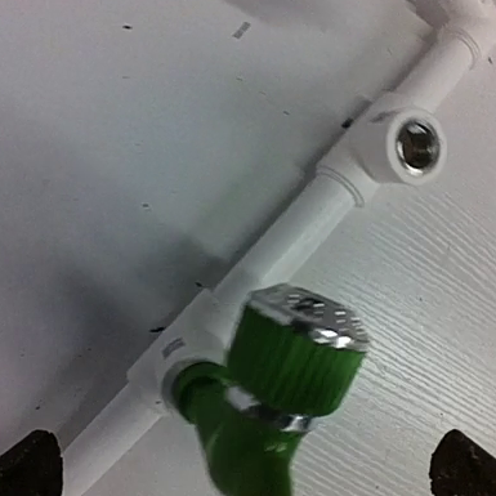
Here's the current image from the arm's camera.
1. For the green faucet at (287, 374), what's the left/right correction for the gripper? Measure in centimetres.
1 centimetre to the right.
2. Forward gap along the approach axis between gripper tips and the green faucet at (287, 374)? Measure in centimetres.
2 centimetres.
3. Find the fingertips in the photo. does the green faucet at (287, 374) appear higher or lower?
The green faucet at (287, 374) is higher in the photo.
